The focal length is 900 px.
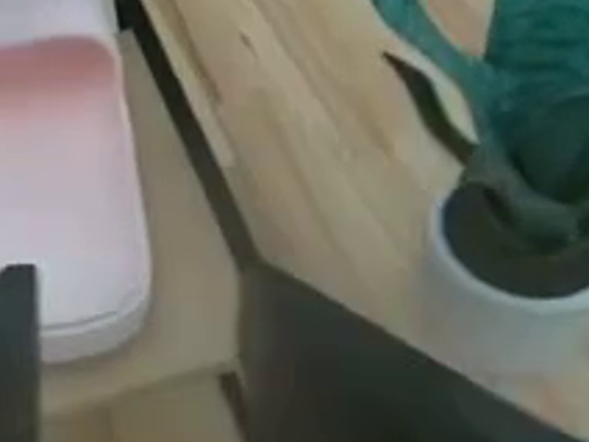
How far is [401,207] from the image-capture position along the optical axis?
1.973ft

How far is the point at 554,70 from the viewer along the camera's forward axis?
436mm

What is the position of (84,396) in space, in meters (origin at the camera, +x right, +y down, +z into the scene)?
(-0.084, 0.070, 0.359)

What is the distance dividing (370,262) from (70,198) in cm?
24.3

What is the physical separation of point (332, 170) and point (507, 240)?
16.6 centimetres

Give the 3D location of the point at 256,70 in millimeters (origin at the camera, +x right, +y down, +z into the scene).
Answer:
(-29, -109, 664)

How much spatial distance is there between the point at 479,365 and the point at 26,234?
27.6 centimetres

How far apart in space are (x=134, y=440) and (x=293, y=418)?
0.433 meters

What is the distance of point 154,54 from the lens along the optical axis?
0.423 meters

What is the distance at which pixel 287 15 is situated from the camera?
0.699 metres

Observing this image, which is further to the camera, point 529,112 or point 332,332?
point 529,112

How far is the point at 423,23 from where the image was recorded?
0.407 m

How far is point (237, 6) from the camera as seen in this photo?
703 mm

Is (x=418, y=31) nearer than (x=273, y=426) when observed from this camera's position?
No

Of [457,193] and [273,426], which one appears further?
[457,193]

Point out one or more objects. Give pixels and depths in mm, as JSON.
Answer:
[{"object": "potted plant", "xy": [543, 109], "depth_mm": 423}]

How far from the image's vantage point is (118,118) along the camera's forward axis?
15.93 inches

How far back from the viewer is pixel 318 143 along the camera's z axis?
2.063 feet
